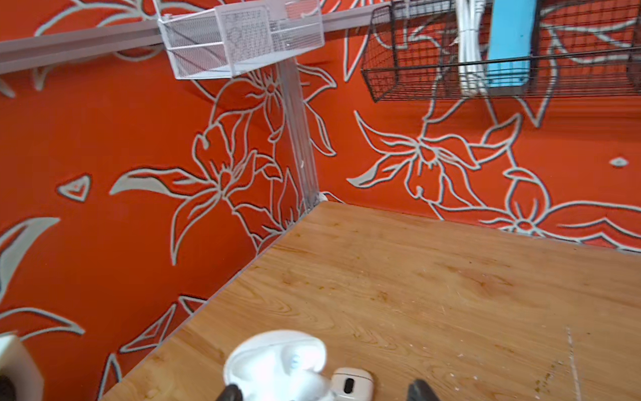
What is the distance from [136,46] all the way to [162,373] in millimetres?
469

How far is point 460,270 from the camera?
57.6 centimetres

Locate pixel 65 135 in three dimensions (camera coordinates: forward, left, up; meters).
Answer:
(0.469, 0.348, 0.083)

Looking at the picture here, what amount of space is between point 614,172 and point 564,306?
0.231 m

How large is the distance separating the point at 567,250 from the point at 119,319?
76.3 cm

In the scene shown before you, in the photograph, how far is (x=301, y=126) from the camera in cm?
84.5

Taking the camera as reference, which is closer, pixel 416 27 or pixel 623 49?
pixel 623 49

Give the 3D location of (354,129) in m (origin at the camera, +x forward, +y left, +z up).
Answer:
(0.776, -0.080, 0.153)

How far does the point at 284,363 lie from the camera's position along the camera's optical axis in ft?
0.513

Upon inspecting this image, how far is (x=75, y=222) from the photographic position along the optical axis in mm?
492

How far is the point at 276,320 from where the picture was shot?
0.557m

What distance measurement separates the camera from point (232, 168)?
2.346ft

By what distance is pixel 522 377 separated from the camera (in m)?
0.401

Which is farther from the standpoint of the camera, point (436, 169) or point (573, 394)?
point (436, 169)

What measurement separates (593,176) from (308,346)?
616mm

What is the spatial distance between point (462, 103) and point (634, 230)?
34.7cm

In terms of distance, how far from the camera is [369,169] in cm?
79.7

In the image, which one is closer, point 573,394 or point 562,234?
point 573,394

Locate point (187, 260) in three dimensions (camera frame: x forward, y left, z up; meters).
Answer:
(0.653, 0.255, -0.110)

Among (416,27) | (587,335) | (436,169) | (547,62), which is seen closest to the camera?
(587,335)

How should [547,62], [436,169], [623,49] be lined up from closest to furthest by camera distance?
[623,49] → [547,62] → [436,169]

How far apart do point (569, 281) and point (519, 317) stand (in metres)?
0.114

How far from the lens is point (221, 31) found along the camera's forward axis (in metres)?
0.461
